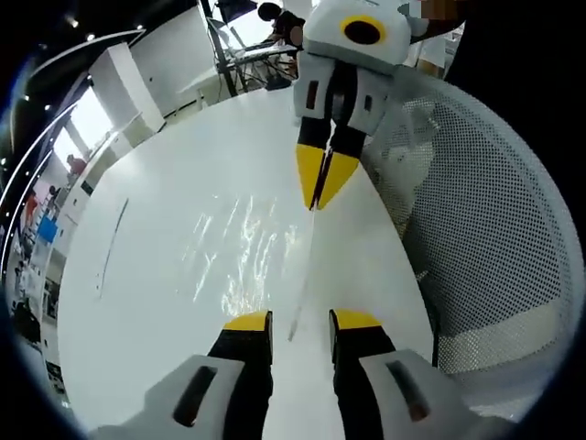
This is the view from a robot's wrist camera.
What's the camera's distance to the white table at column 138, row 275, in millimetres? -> 249
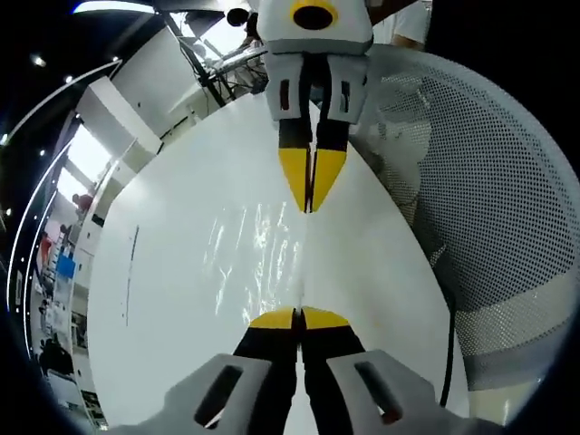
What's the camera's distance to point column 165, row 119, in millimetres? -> 3260
